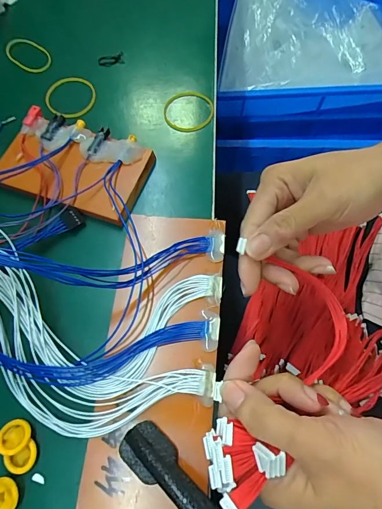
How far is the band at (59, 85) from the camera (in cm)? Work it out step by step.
Edge pixels: (44, 97), (96, 97)
True span ≈ 4.9 cm
Span in the image = 96 − 44 = 52 px
Focal length ≈ 360 px
Depth = focal length × true span / span in the image = 360 × 4.9 / 52 = 33.9 cm
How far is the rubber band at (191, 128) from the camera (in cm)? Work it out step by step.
Edge pixels: (163, 112), (214, 112)
True span ≈ 4.7 cm
Span in the image = 214 − 163 = 51 px
Depth = focal length × true span / span in the image = 360 × 4.7 / 51 = 33.2 cm
